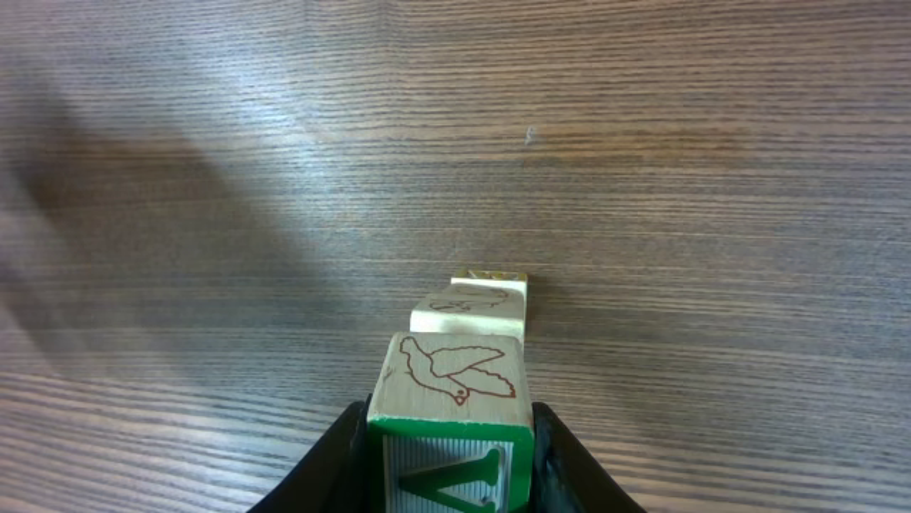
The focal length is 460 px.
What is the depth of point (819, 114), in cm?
18.2
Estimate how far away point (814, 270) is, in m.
0.19
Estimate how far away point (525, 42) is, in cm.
19.9
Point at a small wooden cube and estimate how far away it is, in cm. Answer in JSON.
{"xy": [450, 419], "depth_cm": 8.0}
